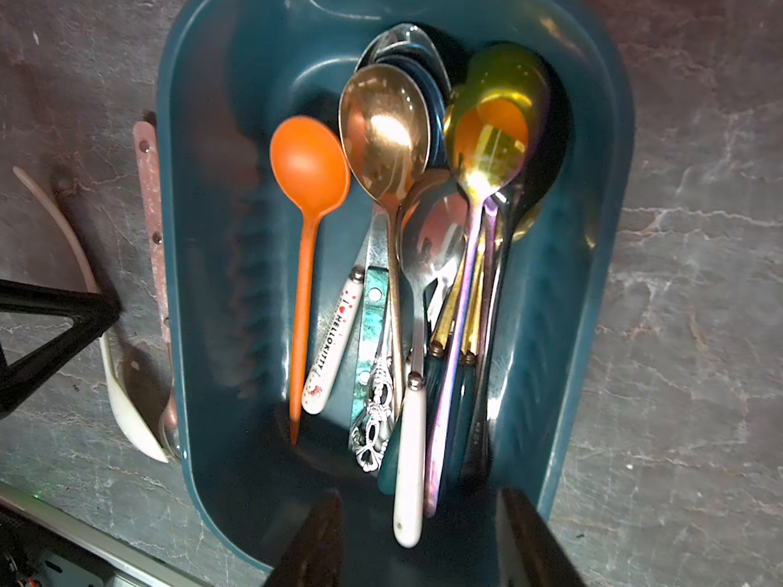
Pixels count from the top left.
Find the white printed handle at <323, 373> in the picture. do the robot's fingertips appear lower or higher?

lower

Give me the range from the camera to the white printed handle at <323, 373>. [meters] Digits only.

0.227

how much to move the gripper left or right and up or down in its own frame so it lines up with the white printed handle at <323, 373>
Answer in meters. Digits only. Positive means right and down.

(-0.054, 0.055)

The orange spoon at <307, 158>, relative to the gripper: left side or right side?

left

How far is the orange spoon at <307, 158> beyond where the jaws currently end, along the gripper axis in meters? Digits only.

0.132

